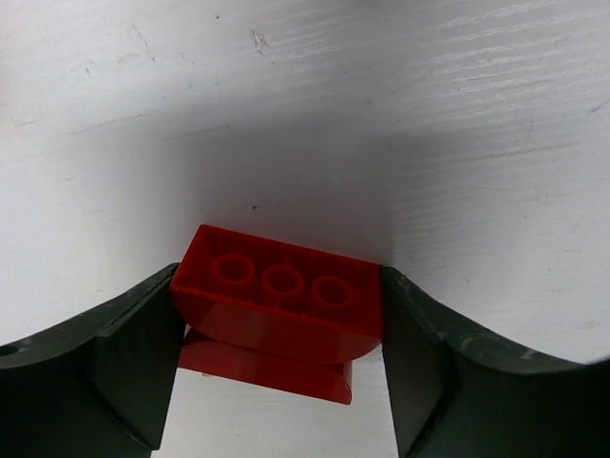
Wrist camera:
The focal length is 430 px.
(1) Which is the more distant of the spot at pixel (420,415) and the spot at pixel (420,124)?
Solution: The spot at pixel (420,124) is further away.
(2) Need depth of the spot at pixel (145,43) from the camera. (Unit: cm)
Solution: Looks like 11.2 cm.
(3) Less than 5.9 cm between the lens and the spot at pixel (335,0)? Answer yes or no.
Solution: no
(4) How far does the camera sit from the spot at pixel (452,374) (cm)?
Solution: It's 7.6 cm away.
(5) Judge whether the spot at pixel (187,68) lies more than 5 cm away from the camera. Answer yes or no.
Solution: yes
